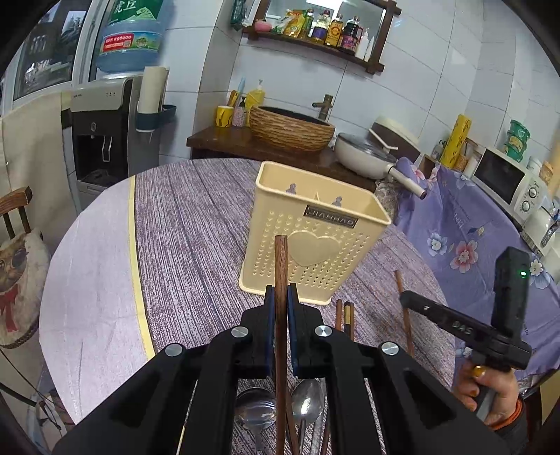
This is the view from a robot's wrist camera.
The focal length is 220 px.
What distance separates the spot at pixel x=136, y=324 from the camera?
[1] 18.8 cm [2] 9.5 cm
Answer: 1
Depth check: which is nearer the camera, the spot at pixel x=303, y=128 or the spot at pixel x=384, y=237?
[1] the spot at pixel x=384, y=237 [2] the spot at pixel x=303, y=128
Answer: 1
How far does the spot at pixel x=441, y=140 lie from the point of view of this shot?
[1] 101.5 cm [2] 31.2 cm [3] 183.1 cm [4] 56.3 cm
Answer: 1
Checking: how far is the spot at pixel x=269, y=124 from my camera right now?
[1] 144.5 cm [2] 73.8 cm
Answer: 2
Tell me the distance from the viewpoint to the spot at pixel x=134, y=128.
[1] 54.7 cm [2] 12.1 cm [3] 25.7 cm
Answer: 1
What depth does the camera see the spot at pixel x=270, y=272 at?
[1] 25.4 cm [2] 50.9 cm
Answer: 1
